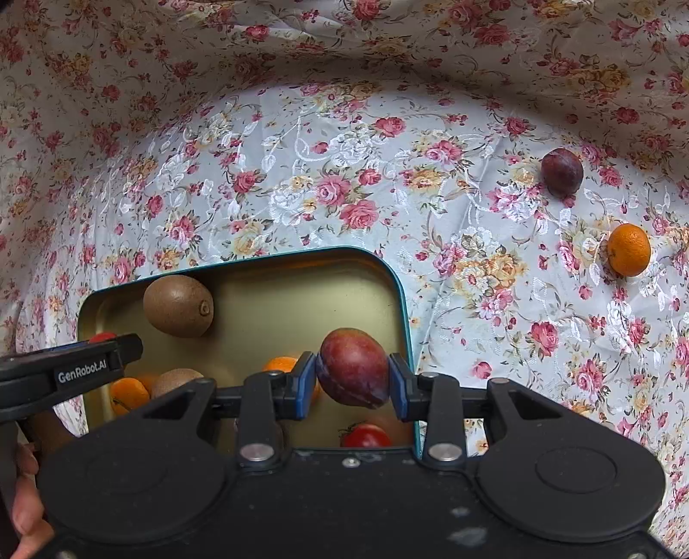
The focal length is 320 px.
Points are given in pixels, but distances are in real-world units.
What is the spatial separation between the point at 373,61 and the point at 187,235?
253 millimetres

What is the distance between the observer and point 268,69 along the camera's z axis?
0.965 feet

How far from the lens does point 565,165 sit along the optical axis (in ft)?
0.67

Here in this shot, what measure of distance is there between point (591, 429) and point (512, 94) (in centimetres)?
31.5

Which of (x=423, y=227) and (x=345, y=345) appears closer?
(x=345, y=345)

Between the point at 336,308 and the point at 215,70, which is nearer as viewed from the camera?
the point at 336,308

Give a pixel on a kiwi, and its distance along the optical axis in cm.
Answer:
(178, 305), 20.7 cm

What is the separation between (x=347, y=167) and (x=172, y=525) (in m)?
0.26

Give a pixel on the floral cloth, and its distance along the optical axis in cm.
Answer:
[344, 193], 25.2 cm

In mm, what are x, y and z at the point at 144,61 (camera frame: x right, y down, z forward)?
(-252, -266, 253)

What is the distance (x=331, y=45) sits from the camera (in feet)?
0.77

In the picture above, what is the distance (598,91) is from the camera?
0.605 feet

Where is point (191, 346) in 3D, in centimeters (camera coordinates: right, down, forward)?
(-13.9, 5.5, 24.7)

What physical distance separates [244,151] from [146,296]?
0.526ft

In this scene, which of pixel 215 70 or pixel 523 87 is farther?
pixel 215 70

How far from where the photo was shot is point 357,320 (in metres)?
0.23

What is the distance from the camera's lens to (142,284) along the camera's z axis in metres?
0.23

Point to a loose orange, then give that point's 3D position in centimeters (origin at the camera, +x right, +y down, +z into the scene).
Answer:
[628,249], at (21.4, -2.6, 18.1)

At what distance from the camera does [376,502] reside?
0.146 feet

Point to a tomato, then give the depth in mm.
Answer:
(366,434), 194 mm

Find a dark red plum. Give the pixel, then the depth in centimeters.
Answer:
(353, 373), 13.0 centimeters

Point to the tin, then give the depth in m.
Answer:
[301, 293], 0.242 m

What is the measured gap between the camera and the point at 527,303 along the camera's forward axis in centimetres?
21.8
